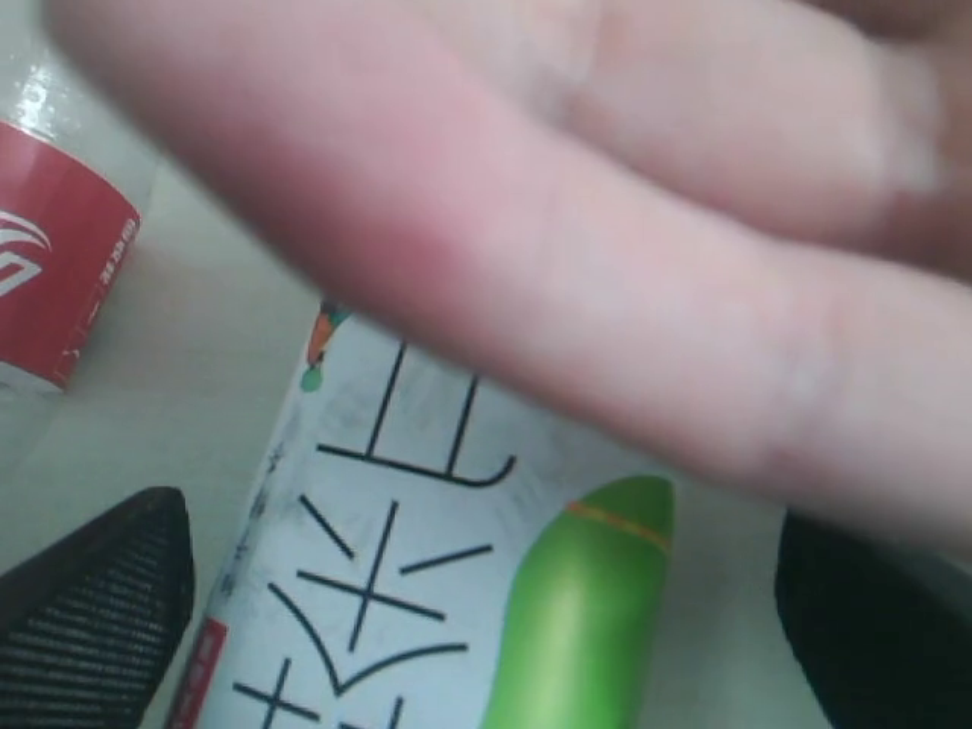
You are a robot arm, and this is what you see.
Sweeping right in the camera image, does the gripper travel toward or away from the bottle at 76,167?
away from
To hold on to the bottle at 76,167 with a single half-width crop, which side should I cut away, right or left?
right
